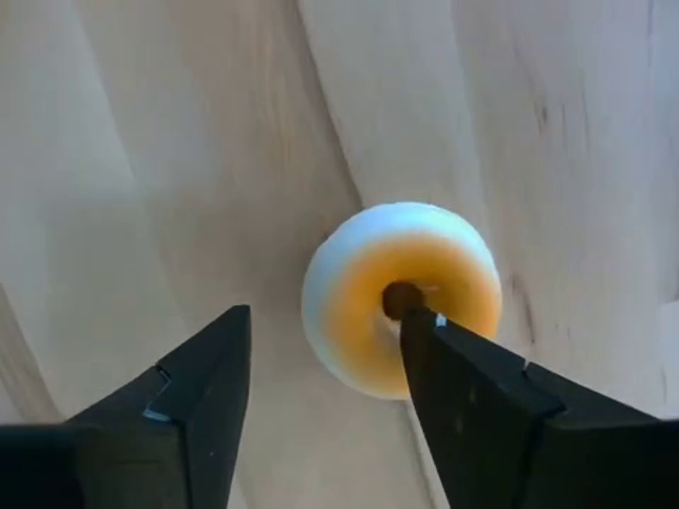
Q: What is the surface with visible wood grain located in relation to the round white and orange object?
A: The wood-grained surface is under the round white and orange object.
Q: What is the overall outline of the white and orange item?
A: Round, like a ring
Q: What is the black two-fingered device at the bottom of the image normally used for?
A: Grasping and holding objects
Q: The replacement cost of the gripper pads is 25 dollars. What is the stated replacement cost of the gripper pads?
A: The stated replacement cost of the gripper pads is 25 dollars.
Q: camera to point x=676, y=378 distance pls
No need to be exact.
A: 15 cm
Q: depth from camera for point x=77, y=252
No need to be exact.
A: 12 cm
Q: Where along the depth axis is point x=270, y=74, counting from the camera? No need to be exact.
A: 11 cm
Q: the depth at the tiny donut @ x=403, y=300? No need to be exact.
A: 11 cm
